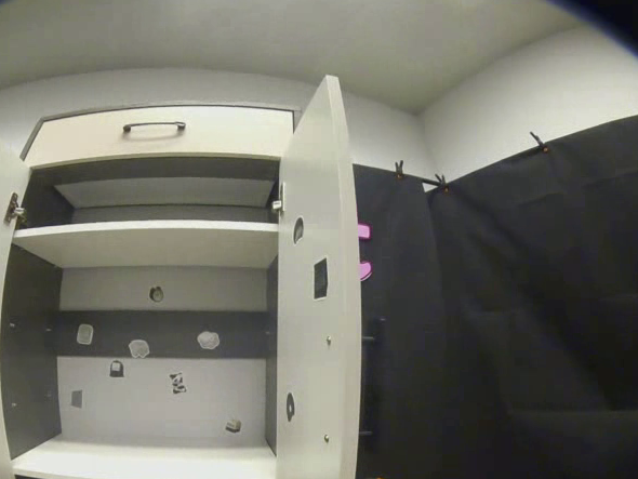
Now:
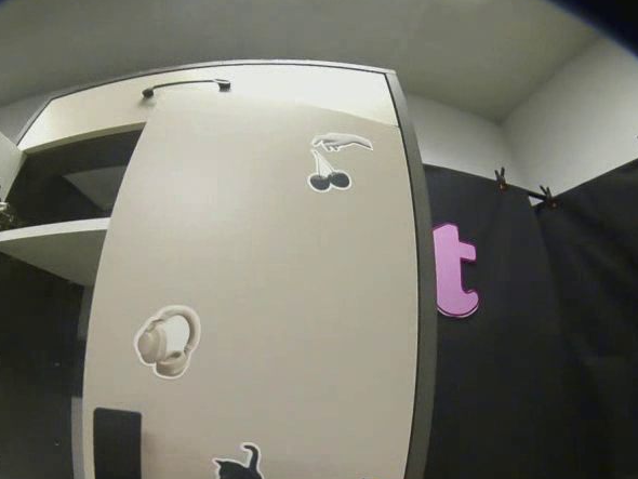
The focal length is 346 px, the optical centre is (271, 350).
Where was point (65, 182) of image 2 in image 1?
[54, 190]
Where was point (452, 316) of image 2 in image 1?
hidden
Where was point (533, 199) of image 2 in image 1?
[427, 185]
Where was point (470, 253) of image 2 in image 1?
[366, 232]
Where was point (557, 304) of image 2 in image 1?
[443, 271]
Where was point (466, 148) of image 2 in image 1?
[386, 139]
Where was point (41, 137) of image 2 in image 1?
[42, 157]
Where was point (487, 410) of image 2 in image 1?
[383, 354]
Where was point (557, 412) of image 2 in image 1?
[447, 356]
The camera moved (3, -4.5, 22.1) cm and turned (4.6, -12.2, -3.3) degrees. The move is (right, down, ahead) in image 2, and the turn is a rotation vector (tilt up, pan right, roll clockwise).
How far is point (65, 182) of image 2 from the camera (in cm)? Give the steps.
Match in image 1: (54, 190)
Lens distortion: too large to triangulate
Estimated depth ≈ 42.2 cm
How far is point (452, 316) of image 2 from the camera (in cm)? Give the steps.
Match in image 1: hidden, so can't triangulate
Estimated depth ≈ 75.5 cm
